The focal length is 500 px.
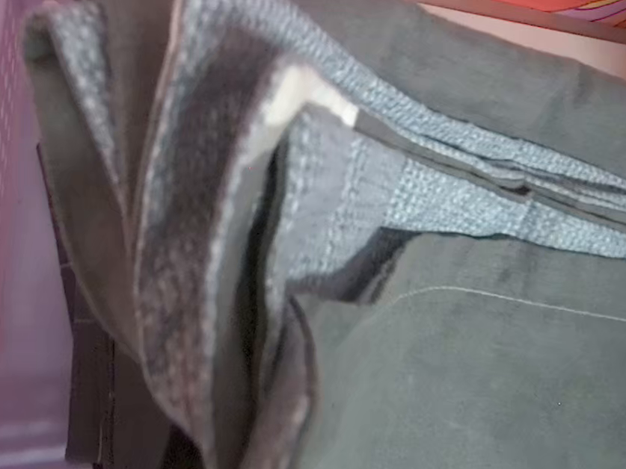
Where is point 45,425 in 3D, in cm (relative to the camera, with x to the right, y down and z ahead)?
(-13.7, 9.0, 25.3)

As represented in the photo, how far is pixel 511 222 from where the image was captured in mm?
165

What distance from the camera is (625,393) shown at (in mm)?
212

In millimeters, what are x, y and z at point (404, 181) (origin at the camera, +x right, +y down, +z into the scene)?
(21, -13, 124)

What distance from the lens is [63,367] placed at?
261mm

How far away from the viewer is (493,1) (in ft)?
1.769

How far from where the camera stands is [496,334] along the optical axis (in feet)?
0.613

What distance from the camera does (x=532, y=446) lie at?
8.05 inches

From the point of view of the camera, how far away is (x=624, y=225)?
185mm

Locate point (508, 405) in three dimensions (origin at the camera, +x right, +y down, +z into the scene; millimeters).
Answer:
(64, 52, 197)

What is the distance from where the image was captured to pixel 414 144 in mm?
124

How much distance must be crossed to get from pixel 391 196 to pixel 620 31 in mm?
649

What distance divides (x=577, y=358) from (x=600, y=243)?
4.4 centimetres

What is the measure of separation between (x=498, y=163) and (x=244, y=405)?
9.8 centimetres

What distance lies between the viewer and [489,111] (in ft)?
0.460
